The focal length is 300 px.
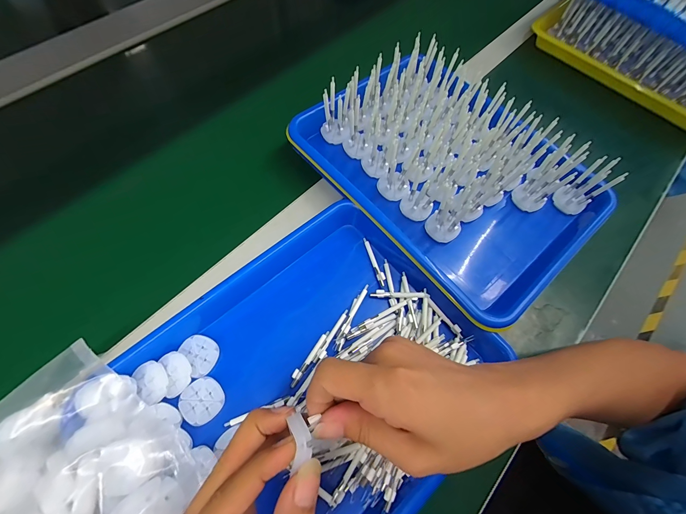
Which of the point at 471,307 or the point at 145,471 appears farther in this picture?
the point at 471,307

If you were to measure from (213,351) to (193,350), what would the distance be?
18 mm

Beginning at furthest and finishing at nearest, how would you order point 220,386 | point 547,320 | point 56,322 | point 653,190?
1. point 56,322
2. point 653,190
3. point 547,320
4. point 220,386

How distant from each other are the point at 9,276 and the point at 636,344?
84.7cm

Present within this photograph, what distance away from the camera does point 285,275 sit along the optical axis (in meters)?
0.33

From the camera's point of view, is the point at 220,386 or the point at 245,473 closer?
the point at 245,473

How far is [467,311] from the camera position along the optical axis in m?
0.28

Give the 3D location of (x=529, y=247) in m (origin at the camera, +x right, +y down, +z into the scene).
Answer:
(0.215, -0.011, 0.342)

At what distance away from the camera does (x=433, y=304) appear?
30.5 cm

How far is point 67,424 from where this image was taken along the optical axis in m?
0.23

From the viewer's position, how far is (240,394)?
0.894 ft

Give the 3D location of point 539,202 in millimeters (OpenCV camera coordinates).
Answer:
(231, -64, 349)

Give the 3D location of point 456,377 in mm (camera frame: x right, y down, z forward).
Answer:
(69, 73, 179)

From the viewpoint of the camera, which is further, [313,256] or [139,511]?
[313,256]

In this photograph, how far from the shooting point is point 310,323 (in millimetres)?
312

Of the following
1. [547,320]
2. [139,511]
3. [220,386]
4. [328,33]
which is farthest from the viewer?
[328,33]

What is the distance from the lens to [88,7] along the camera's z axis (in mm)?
1120

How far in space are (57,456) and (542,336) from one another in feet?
1.42

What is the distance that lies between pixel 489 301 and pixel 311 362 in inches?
7.55

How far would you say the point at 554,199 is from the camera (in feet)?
1.21

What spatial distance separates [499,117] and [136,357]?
47.2 cm

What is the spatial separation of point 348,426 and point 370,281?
0.17 m

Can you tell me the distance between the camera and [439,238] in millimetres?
329
